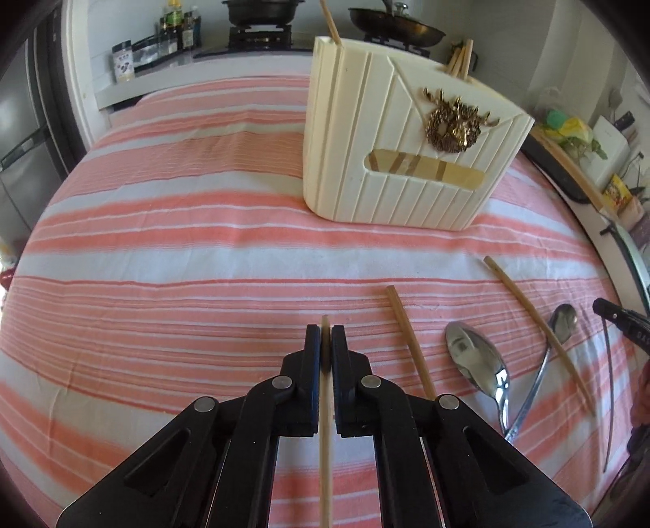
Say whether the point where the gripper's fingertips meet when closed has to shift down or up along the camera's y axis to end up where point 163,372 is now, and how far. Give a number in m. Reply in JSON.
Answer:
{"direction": "down", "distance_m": 0.022}

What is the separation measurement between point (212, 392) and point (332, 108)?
0.17m

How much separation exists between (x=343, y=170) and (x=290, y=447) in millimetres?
160

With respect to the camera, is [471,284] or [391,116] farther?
[471,284]

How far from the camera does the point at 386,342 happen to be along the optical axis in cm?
13.8

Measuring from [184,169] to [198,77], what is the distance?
37.4 centimetres

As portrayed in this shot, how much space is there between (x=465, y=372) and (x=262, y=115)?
0.34m

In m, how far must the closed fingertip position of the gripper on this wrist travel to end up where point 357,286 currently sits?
0.04

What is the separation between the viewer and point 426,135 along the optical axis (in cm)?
12.3

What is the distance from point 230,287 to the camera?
0.14 m

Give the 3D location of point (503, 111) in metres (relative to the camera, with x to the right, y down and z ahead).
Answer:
(0.111, -0.097, 0.101)

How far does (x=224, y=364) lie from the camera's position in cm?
11.9

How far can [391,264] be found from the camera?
0.17 metres

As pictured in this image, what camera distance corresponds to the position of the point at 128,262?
0.463 feet

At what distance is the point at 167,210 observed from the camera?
0.556 feet

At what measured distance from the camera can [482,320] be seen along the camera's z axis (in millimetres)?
153

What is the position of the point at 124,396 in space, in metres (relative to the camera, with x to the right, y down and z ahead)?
(-0.113, 0.073, 0.095)

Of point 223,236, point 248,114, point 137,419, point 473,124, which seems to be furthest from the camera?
point 248,114

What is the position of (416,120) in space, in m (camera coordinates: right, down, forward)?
(0.052, -0.083, 0.115)

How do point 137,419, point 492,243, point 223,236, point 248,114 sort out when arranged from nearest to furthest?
point 137,419 < point 223,236 < point 492,243 < point 248,114

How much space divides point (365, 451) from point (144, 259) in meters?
0.18

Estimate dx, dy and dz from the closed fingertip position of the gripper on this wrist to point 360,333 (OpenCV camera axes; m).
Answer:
(0.022, 0.002, 0.009)

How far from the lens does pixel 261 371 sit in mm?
121

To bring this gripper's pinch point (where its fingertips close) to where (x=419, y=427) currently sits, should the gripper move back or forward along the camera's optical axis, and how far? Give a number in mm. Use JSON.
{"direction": "back", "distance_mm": 70}

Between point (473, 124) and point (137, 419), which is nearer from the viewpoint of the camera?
point (137, 419)

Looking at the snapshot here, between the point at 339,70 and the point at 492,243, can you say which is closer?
the point at 339,70

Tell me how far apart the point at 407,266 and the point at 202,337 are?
0.14 metres
